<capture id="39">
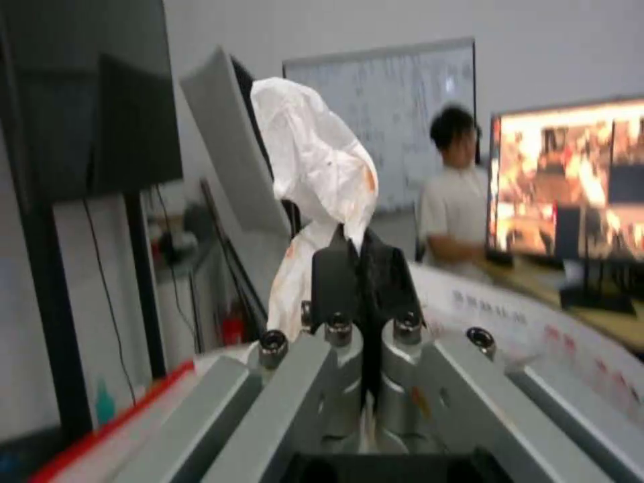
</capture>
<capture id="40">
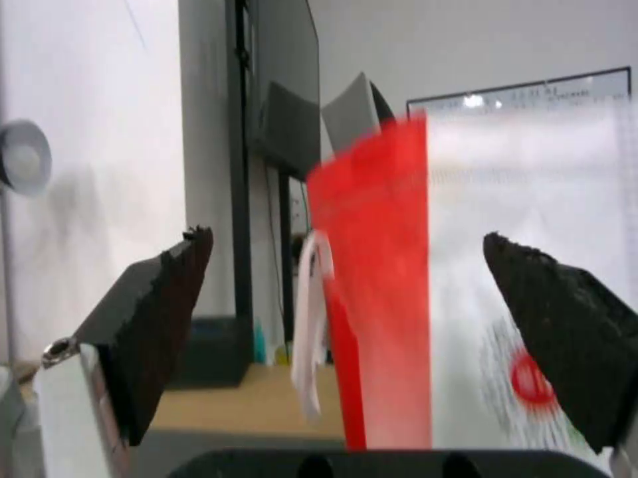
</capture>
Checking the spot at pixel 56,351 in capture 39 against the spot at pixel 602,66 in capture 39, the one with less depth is the spot at pixel 56,351 in capture 39.
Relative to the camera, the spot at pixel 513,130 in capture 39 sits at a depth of 1.11 meters.
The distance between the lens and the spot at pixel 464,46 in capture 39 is 2.60 meters.
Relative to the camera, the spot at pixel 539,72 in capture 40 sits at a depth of 2.50 meters.
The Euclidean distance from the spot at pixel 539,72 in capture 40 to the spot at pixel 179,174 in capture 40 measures 2.80 meters.
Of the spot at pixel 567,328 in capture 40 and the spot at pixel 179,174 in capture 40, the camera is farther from the spot at pixel 179,174 in capture 40.
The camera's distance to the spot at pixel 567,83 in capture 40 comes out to 2.38 meters.
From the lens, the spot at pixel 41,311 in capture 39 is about 0.70 meters away.
